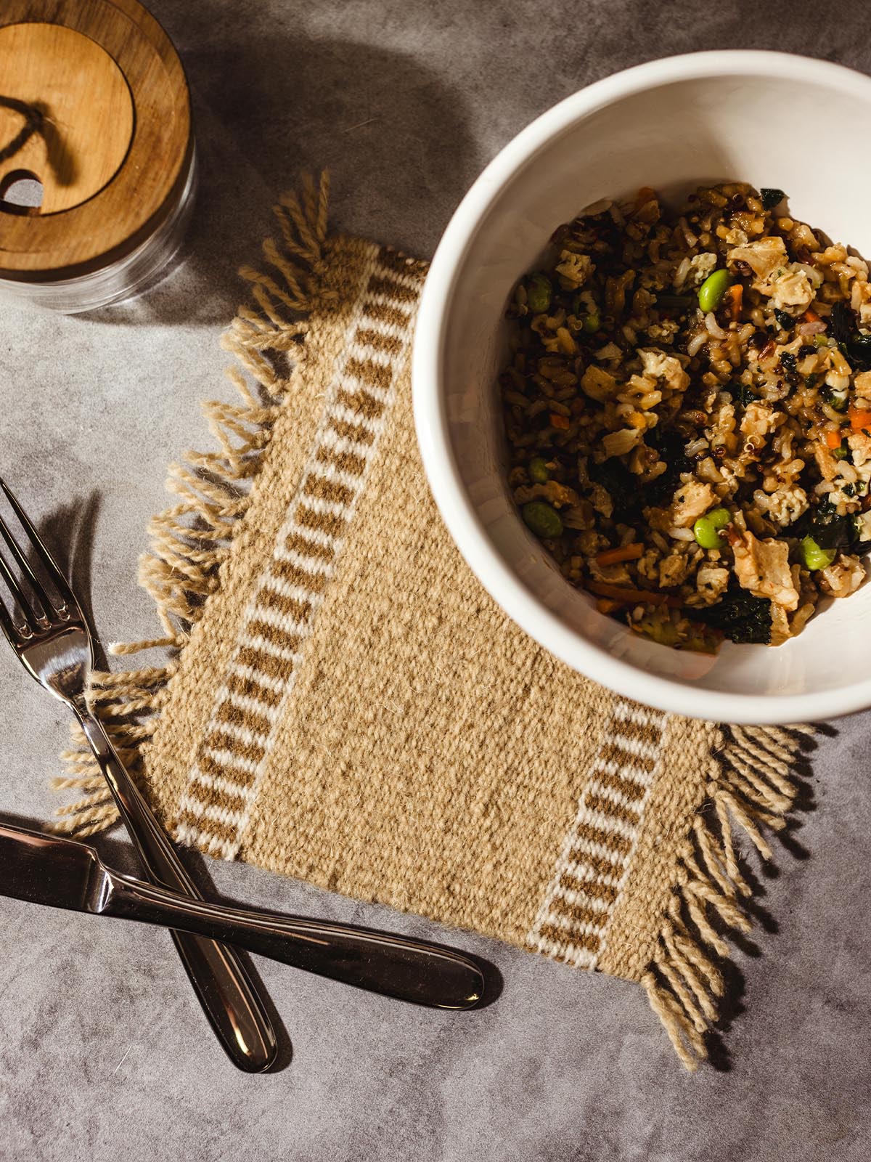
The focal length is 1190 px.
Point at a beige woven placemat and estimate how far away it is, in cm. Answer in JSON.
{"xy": [406, 677], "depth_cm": 36.0}
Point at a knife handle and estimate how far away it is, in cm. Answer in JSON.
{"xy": [313, 945], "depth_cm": 35.8}
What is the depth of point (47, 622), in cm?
36.3
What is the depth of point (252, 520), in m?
0.361
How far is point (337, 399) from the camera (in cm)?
36.1
